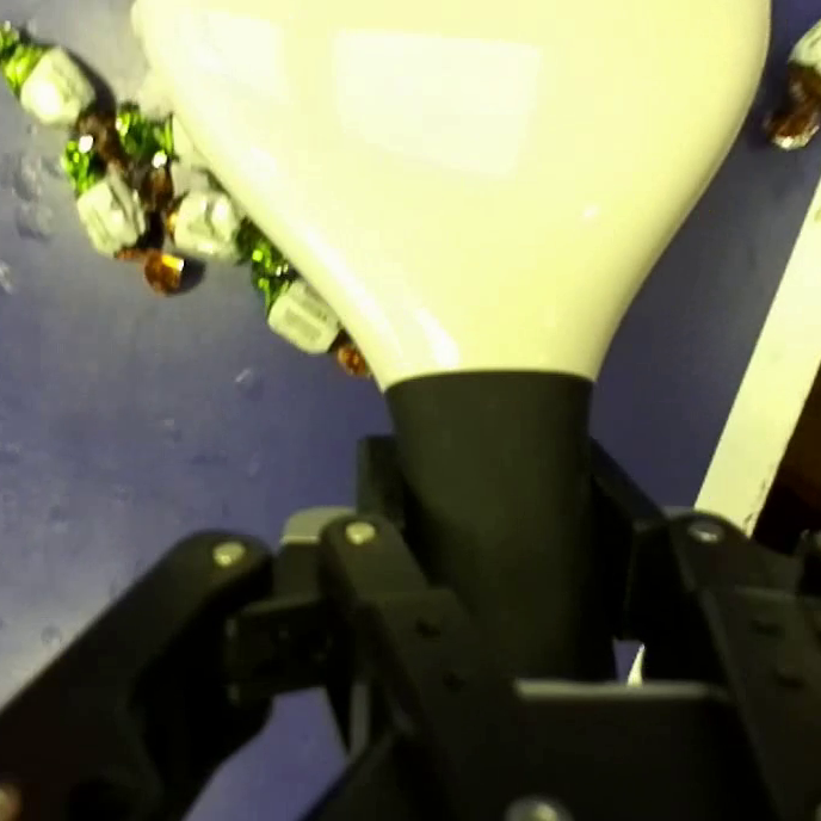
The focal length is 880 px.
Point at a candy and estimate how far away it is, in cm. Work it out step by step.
Location: (45, 76)
Edge pixels: (0, 24), (76, 117)
Apparent span = √((76 - 0)² + (117 - 24)²) = 120 px
True span ≈ 4.1 cm
Distance = focal length × true span / apparent span = 880 × 4.1 / 120 = 30.1 cm
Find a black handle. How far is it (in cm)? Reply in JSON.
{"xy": [491, 428], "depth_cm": 13.9}
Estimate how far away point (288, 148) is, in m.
0.145
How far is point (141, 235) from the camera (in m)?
0.290
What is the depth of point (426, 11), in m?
0.139
